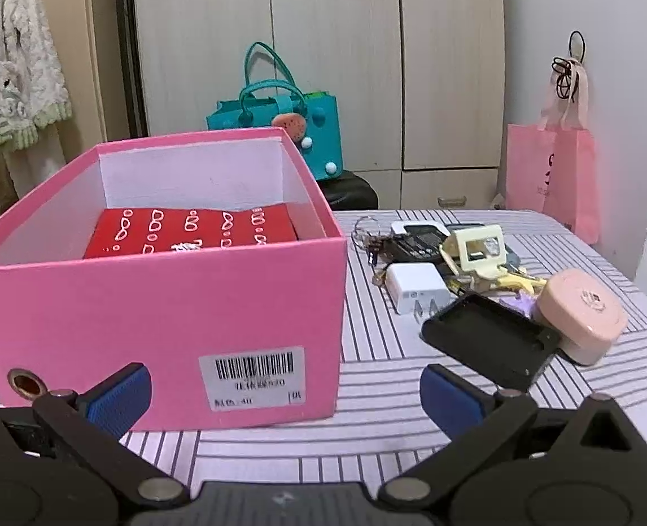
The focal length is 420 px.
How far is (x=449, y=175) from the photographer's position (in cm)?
127.2

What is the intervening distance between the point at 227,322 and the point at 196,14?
103.9 cm

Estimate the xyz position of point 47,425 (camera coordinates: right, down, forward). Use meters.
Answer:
(-0.058, 0.035, 0.071)

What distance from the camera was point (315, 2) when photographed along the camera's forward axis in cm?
96.9

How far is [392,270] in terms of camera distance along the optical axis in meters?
0.342

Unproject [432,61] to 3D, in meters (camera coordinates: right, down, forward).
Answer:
(0.327, -0.580, 1.098)

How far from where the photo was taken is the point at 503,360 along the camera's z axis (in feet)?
0.826

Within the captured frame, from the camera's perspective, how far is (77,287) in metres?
0.162

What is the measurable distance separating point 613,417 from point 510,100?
136.0cm

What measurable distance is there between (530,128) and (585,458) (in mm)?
1117

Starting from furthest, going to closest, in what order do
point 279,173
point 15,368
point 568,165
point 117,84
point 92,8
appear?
point 117,84
point 92,8
point 568,165
point 279,173
point 15,368

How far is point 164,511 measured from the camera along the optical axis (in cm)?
5.1

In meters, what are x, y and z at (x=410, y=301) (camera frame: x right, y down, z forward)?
(0.067, 0.029, 0.319)

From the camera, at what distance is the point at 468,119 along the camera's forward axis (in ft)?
3.925

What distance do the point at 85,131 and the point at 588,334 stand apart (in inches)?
51.89

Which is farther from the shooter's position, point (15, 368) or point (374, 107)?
point (374, 107)

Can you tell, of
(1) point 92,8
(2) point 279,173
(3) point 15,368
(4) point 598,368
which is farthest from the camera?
(1) point 92,8

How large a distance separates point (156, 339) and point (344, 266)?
93 mm

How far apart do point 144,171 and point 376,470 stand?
0.353 meters

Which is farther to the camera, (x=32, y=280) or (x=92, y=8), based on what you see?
(x=92, y=8)

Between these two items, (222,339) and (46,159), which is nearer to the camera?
(222,339)

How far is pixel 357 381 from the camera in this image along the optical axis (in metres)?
0.260

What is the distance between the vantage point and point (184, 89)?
100.7 cm
